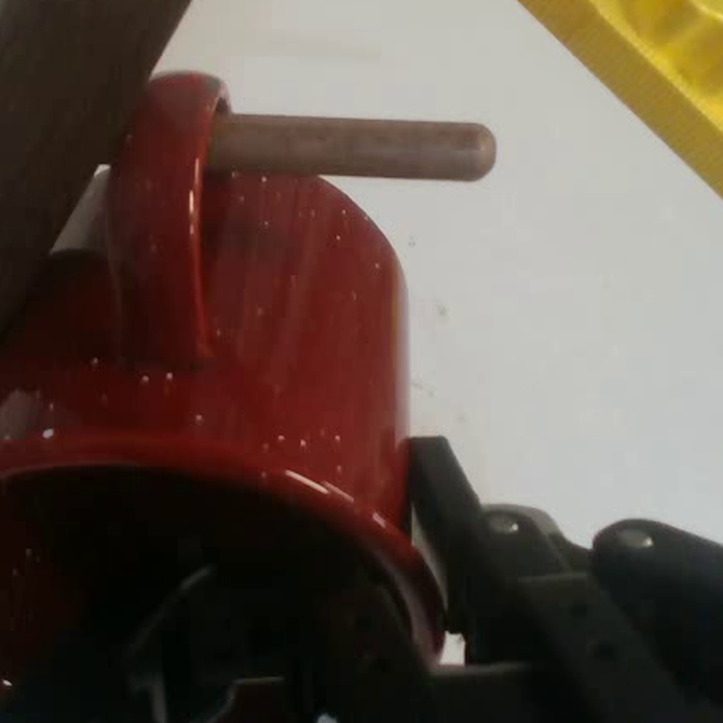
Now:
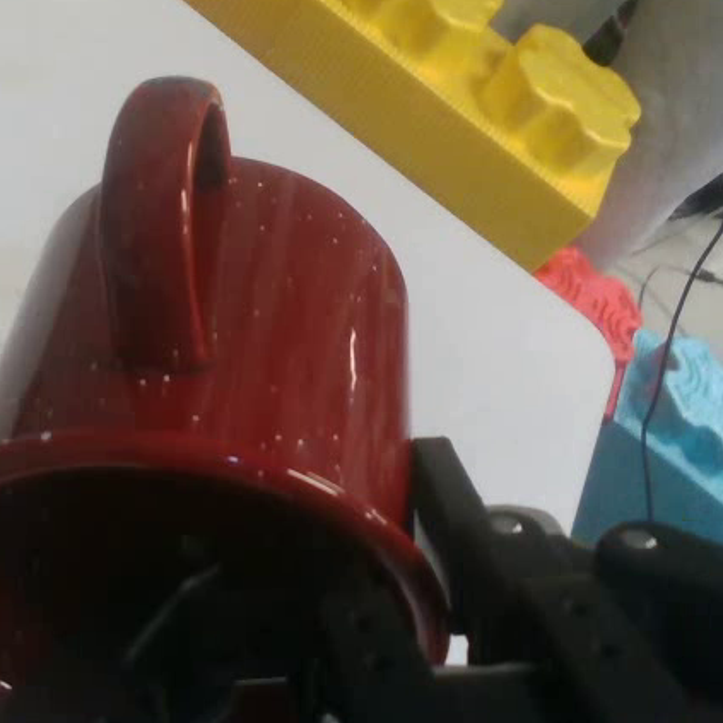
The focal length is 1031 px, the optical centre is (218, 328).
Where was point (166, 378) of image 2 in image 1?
moved
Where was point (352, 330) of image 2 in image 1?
moved
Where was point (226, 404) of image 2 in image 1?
moved
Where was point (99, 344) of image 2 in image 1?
moved
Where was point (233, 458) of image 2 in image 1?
moved
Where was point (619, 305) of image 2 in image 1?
out of view
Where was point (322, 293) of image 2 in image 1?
moved
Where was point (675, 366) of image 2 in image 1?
out of view
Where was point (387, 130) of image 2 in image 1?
hidden
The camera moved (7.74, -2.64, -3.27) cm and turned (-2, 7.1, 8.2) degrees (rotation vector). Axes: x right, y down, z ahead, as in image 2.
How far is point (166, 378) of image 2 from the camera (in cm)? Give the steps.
Same point in image 1: it moved, so can't triangulate
Depth by eye: about 14.5 cm
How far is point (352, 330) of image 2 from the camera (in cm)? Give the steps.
Same point in image 1: it moved, so can't triangulate
Depth by eye: about 16.8 cm
